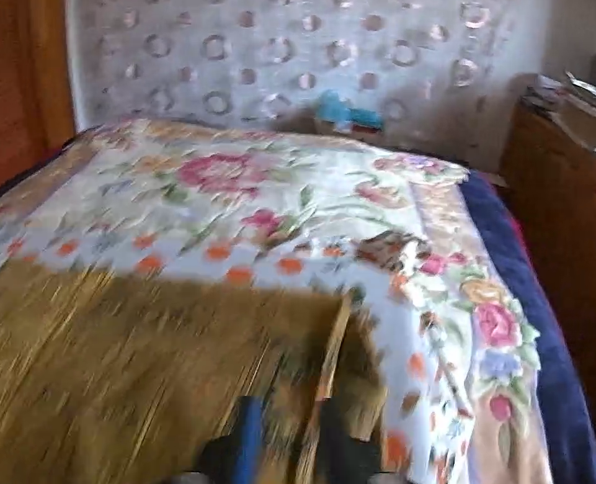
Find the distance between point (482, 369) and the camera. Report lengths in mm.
Maybe 576 mm.
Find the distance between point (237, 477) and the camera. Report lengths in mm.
Maybe 71 mm.
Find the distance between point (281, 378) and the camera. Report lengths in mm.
Maybe 187 mm.
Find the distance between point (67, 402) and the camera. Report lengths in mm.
Maybe 167 mm.
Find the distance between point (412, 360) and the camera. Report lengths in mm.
Maybe 232 mm.
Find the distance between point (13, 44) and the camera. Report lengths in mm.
Maybe 878 mm.
